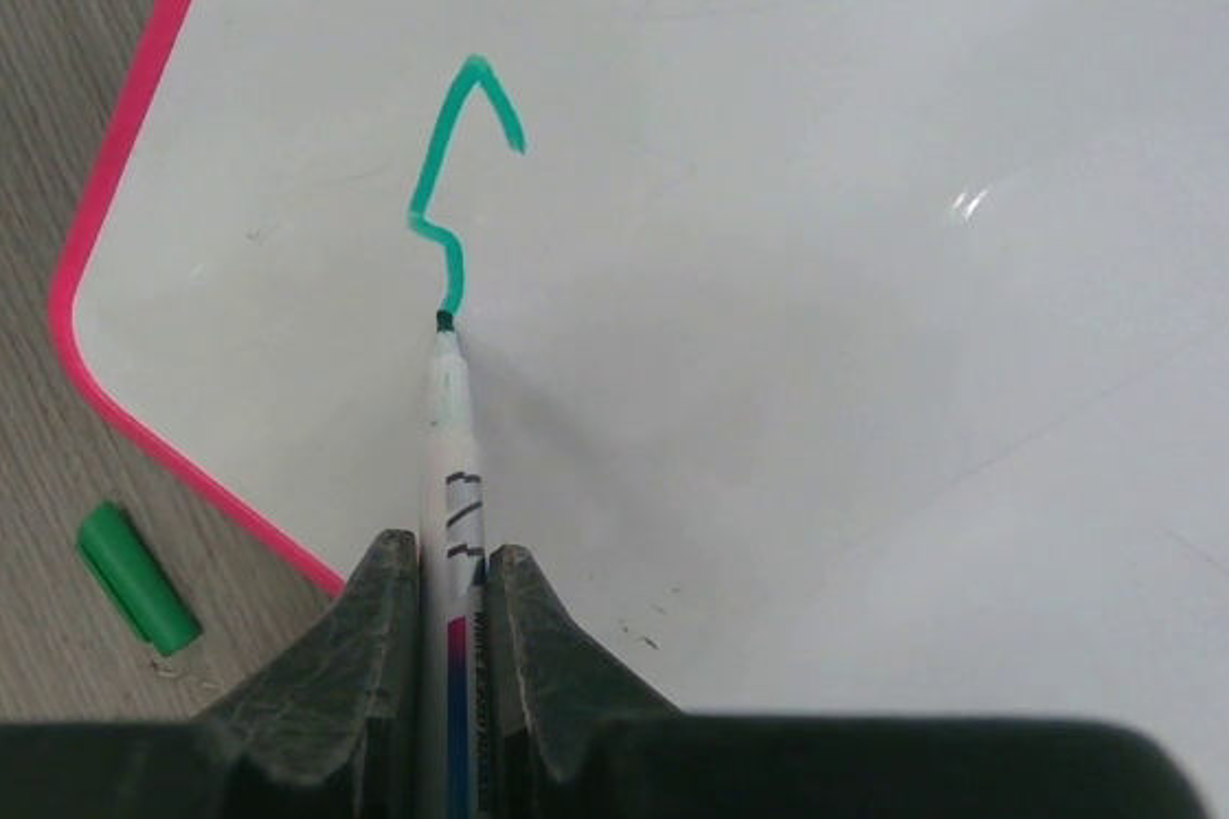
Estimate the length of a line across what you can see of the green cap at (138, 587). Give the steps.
Real size ≈ 4.1 cm
Edges: (90, 517), (180, 649)
Apparent size = √((180 − 90)² + (649 − 517)²) = 160 px
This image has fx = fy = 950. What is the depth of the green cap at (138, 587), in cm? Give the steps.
Distance from the camera = focal length × real size ÷ apparent size = 950 × 4.1 ÷ 160 = 24.3 cm
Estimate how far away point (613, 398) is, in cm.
18.0
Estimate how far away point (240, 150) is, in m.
0.189
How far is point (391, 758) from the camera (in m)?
0.087
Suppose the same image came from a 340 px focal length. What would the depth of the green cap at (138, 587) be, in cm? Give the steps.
Distance from the camera = focal length × real size ÷ apparent size = 340 × 4.1 ÷ 160 = 8.7 cm
